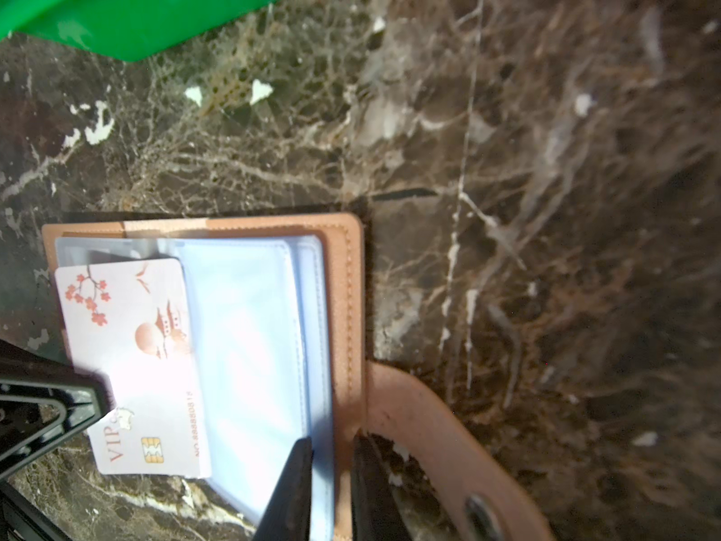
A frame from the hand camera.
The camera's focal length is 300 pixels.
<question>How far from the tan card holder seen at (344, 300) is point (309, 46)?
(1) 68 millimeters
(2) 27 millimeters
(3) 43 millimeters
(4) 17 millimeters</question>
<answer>1</answer>
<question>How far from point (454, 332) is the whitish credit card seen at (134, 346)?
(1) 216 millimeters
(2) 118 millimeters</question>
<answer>2</answer>
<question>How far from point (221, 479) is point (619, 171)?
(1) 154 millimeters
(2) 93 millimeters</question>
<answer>1</answer>
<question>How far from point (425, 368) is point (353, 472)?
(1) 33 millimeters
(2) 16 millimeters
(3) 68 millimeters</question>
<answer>1</answer>
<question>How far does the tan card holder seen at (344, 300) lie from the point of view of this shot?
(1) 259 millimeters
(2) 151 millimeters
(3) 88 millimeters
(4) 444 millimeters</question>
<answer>3</answer>
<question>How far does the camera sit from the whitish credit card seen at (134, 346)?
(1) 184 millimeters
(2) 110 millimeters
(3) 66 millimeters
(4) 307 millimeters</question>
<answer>2</answer>
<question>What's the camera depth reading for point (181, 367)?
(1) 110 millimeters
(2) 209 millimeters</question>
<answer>1</answer>
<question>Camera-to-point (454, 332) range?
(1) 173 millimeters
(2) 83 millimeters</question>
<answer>2</answer>
